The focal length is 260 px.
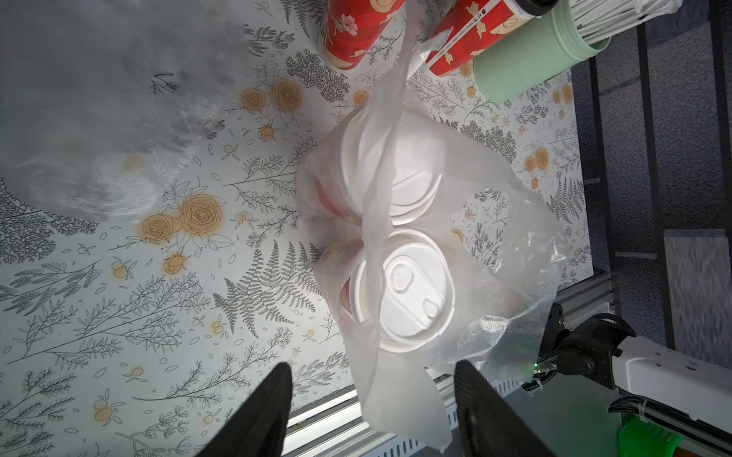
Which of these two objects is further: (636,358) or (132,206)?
(636,358)

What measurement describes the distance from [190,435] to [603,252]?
867mm

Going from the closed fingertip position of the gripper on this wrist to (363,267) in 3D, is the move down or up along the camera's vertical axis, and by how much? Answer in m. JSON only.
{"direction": "up", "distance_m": 0.023}

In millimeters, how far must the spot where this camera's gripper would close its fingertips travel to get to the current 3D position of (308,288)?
256

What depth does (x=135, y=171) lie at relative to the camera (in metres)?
0.267

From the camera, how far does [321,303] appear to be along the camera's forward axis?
344 millimetres

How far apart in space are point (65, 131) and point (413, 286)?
13.92 inches

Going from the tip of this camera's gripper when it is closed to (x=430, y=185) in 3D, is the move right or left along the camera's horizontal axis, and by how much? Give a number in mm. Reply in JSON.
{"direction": "right", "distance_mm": 46}

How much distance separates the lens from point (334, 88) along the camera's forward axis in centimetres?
35.7

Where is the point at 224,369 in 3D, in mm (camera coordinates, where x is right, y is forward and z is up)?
(-167, 297, -154)

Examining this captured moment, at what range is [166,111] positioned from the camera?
0.279 meters

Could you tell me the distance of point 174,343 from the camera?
0.913 ft

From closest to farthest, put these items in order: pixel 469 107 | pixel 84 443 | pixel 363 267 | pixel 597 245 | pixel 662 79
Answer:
pixel 363 267 → pixel 84 443 → pixel 469 107 → pixel 662 79 → pixel 597 245

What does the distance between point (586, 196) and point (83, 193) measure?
92.2 centimetres

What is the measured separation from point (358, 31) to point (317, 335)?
343 mm

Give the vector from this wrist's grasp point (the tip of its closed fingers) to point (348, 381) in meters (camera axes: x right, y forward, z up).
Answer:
(-0.029, 0.262, -0.151)

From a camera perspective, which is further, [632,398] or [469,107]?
[469,107]

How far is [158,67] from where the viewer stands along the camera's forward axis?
0.908 feet

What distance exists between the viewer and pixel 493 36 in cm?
32.0

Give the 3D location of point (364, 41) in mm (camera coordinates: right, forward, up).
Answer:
(-6, 293, 199)

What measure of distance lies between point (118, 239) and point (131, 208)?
3.2 centimetres

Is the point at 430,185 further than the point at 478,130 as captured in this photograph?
No

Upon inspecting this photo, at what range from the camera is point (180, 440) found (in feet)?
0.914

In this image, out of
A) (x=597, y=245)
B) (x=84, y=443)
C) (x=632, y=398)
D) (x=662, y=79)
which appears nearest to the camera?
(x=84, y=443)

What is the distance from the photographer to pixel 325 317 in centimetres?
34.5

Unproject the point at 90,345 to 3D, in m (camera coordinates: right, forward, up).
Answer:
(-0.273, 0.251, -0.109)

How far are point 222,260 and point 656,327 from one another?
870 millimetres
